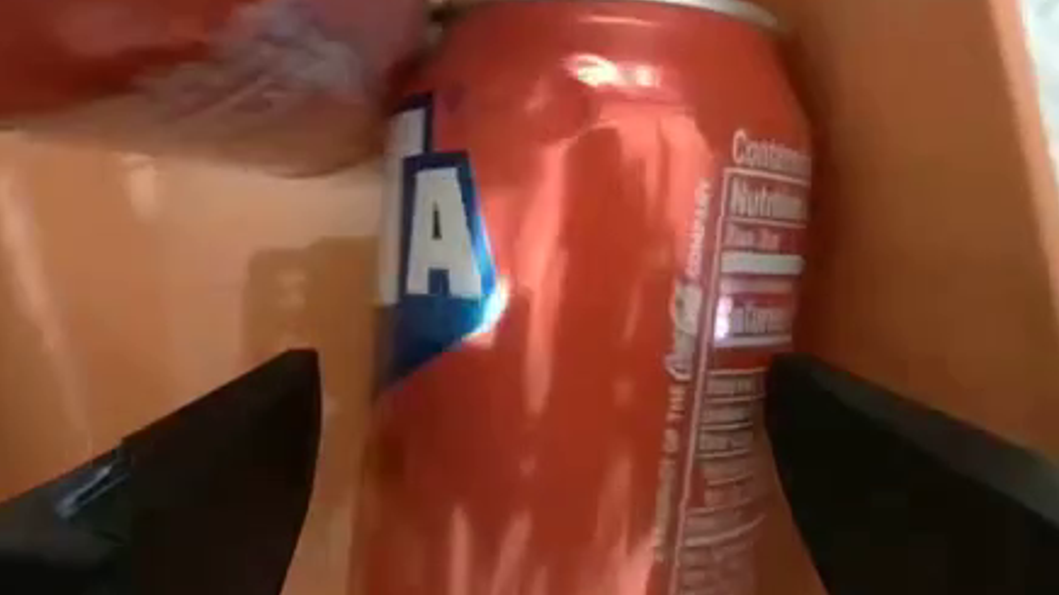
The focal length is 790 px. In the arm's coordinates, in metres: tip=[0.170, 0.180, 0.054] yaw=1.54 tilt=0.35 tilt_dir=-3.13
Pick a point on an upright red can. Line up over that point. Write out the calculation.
Upright red can: at (601, 295)
Going straight down, the gripper lands at: (521, 390)
Offset right in the picture ≈ 0.008 m
Offset up in the picture ≈ 0.014 m
Picture right, in the arm's axes = (cos(yaw), sin(yaw)) = (cos(1.54), sin(1.54)) = (0.031, 1.000)
Picture up, in the arm's axes = (-sin(yaw), cos(yaw)) = (-1.000, 0.031)
Move = offset right × picture right + offset up × picture up = 0.008 × (0.031, 1.000) + 0.014 × (-1.000, 0.031) = (-0.014, 0.008) m
New position = tip + move = (0.170, 0.180) + (-0.014, 0.008) = (0.156, 0.188) m
Distance to move = √((-0.014)² + 0.008²) = 0.016 m
Lined up before moving (within 0.02 m)? 0.016 < 0.02, so yes
